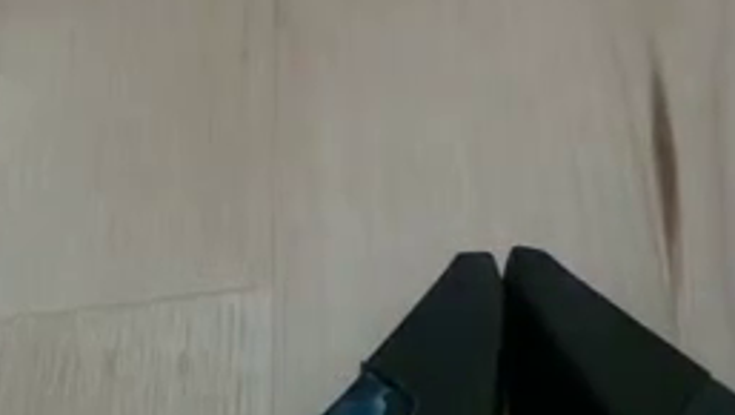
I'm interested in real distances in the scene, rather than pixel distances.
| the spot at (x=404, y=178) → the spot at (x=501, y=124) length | 1.5 cm |
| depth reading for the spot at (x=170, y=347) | 11.8 cm |
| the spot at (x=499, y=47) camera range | 12.9 cm |
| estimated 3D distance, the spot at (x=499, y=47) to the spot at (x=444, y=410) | 7.1 cm |
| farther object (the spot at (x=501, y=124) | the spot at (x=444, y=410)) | the spot at (x=501, y=124) |
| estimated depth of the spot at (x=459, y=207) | 12.0 cm |
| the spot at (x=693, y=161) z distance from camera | 11.6 cm |
